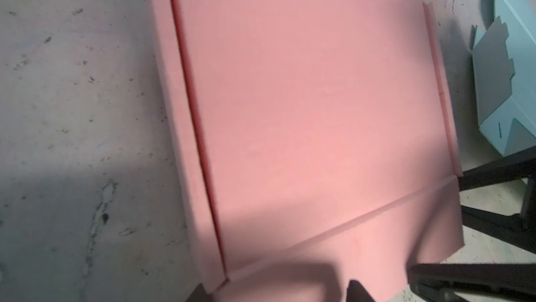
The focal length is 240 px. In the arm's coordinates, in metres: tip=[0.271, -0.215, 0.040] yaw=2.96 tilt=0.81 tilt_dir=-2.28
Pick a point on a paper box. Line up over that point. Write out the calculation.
Paper box: pixel (307, 110)
Spot straight below the gripper: (275, 293)
Gap right in the image ≈ 0.010 m
Gap up in the image ≈ 0.068 m
Image right, in the arm's axes = (cos(yaw), sin(yaw)) = (cos(2.96), sin(2.96)) = (-0.984, 0.181)
Image up, in the arm's axes = (-sin(yaw), cos(yaw)) = (-0.181, -0.984)
Move = gap right * image right + gap up * image up = 0.010 * (-0.984, 0.181) + 0.068 * (-0.181, -0.984) = (-0.022, -0.065) m
Goal = tip + move = (0.271, -0.215) + (-0.022, -0.065) = (0.249, -0.280) m
Distance to move = sqrt((-0.022)^2 + (-0.065)^2) = 0.069 m
Lined up before the move (within 0.02 m)? 0.069 >= 0.02, so no
